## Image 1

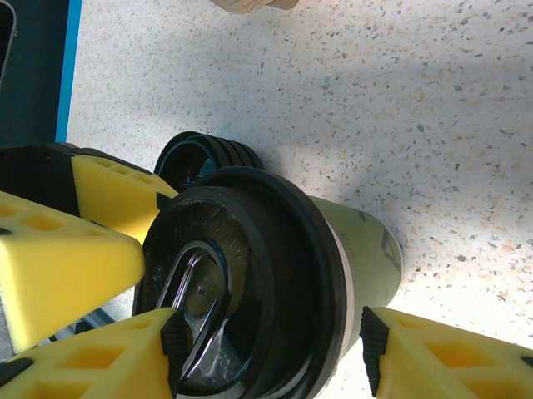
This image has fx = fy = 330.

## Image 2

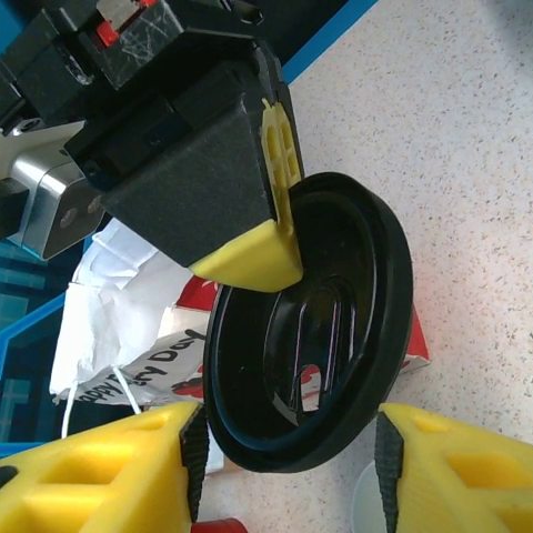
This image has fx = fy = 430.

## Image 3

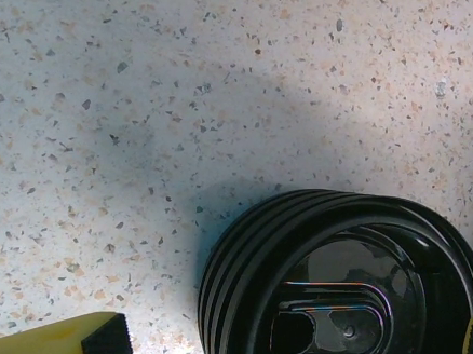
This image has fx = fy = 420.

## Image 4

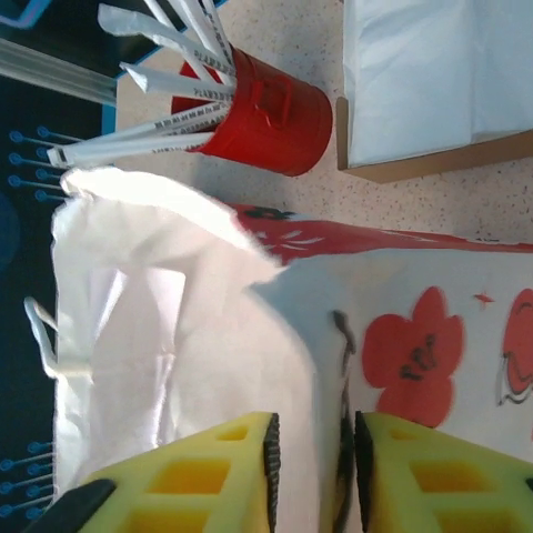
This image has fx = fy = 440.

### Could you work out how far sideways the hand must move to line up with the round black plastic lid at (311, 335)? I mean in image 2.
It's 0.7cm right.

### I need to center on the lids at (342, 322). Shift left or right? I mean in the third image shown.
Right!

